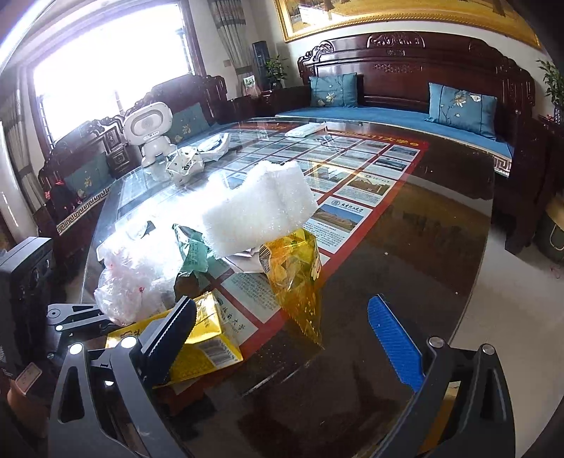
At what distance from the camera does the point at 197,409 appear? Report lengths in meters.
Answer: 0.123 meters
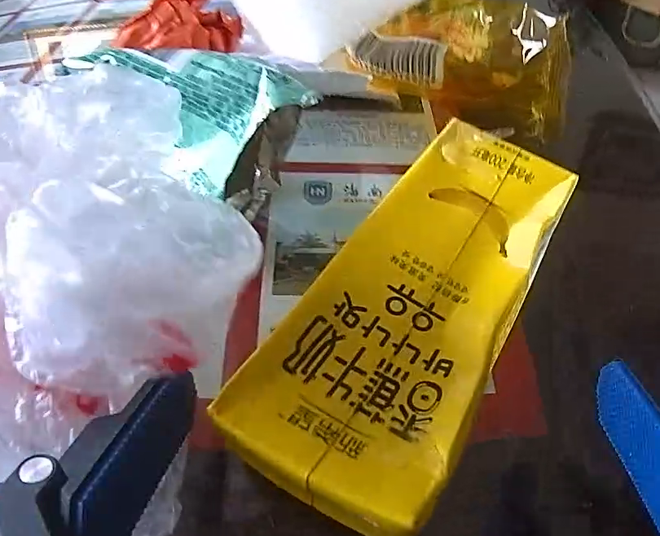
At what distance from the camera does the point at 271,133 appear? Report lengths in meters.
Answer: 0.160 meters
